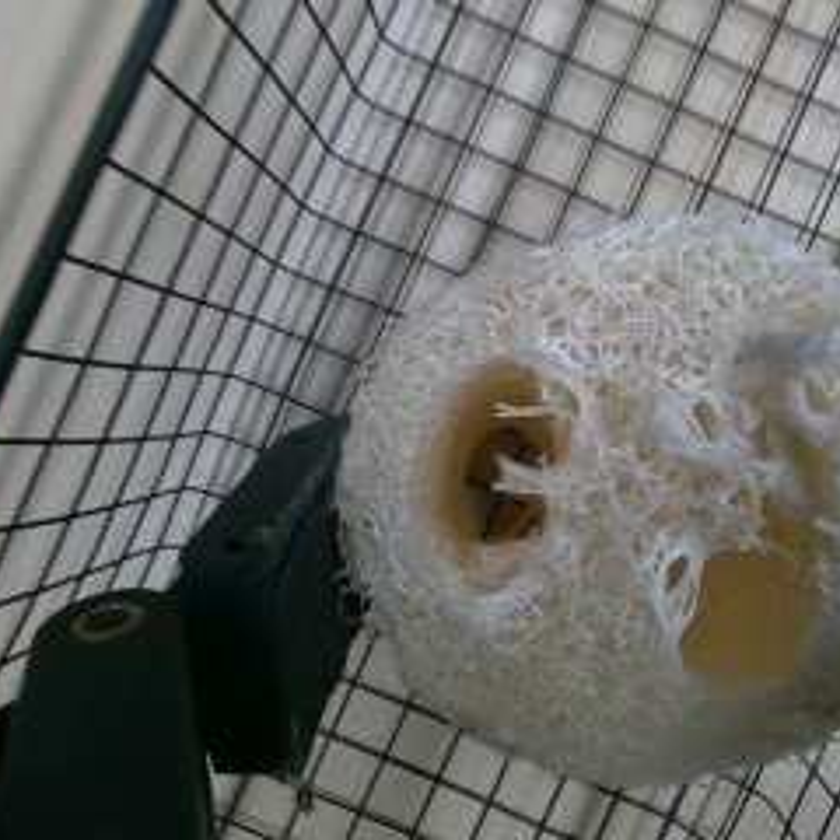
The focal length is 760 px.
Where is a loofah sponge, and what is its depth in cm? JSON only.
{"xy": [638, 484], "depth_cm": 6.3}
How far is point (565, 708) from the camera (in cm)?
6.7
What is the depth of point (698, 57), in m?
0.164
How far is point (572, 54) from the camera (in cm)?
16.4
